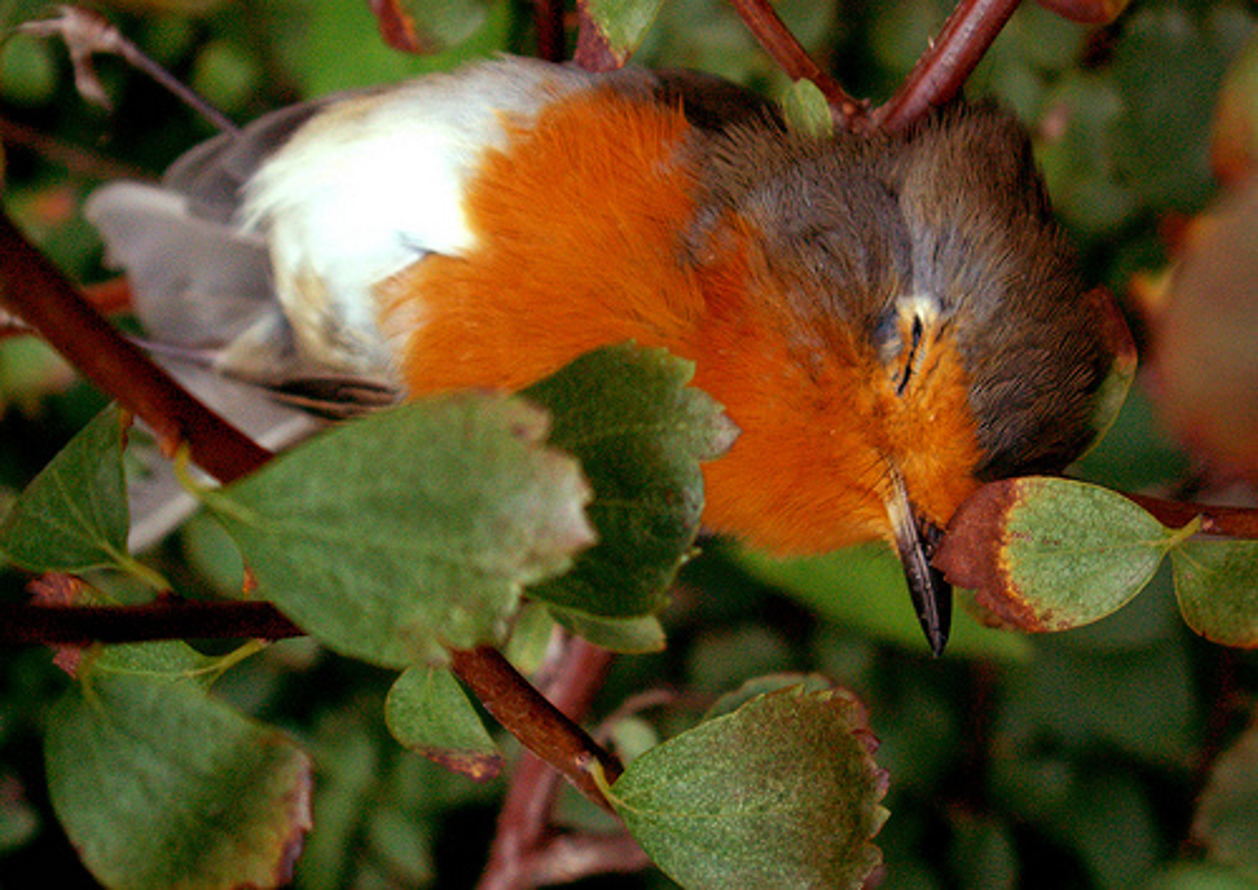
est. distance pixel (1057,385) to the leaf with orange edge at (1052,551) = 5 centimeters
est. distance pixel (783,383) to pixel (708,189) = 3 centimeters
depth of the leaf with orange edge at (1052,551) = 12 centimeters
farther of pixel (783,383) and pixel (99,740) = pixel (783,383)
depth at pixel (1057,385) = 16 centimeters
